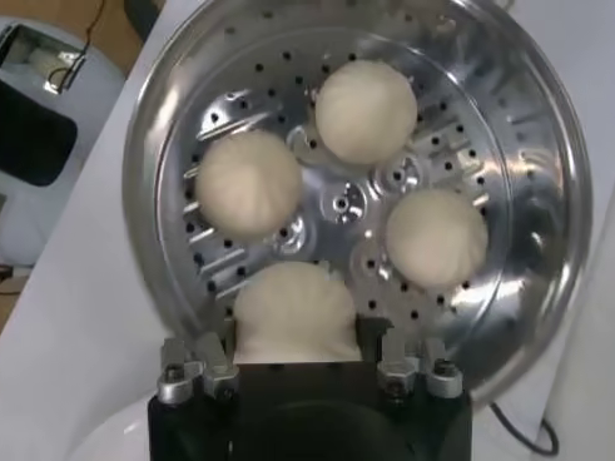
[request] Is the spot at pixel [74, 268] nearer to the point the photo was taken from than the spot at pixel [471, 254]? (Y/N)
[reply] N.
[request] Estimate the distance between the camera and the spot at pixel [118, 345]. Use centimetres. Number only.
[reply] 42.4
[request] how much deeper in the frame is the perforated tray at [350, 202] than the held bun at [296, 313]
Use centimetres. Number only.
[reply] 9.7
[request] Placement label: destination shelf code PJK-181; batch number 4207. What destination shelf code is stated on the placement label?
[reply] The stated destination shelf code is PJK-181.
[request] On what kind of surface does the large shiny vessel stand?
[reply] It stands on a plain white surface, which appears to be a tabletop.
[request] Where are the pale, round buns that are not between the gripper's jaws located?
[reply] They are resting in the round metal steamer tray.
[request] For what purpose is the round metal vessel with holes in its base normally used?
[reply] It is normally used for steaming food.
